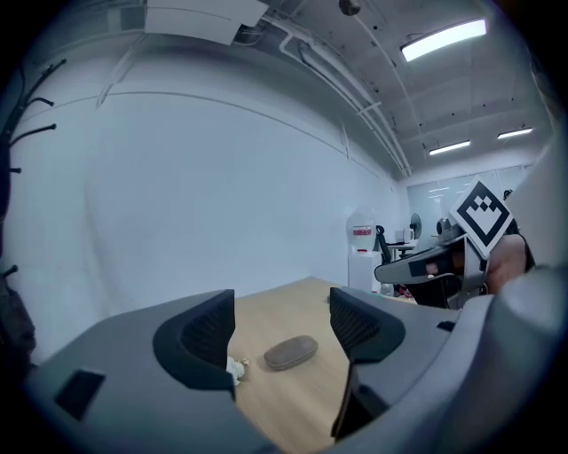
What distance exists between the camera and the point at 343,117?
1.921 meters

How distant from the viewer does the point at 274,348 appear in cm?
36.4

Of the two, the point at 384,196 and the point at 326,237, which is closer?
the point at 326,237

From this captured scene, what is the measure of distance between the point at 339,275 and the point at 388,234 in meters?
2.046

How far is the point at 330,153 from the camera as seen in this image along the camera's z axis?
1.495 m

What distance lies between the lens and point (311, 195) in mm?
1225

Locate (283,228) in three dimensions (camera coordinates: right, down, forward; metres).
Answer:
(-0.012, 0.025, 1.029)

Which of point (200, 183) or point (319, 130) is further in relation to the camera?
point (319, 130)

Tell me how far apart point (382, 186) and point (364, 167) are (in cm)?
93.1

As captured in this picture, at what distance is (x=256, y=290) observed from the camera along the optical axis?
0.863m

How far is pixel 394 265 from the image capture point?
147 millimetres

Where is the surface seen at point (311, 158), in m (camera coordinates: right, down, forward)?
(0.273, -0.685, 1.289)

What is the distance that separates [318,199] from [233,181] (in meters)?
0.789

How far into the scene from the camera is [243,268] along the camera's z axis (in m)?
0.836

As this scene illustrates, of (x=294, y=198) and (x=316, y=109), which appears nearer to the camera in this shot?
(x=294, y=198)

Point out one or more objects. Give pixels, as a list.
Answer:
- flowers (236, 365)

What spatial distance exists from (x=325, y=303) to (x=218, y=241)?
0.709 meters

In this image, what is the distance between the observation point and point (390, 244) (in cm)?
221.8
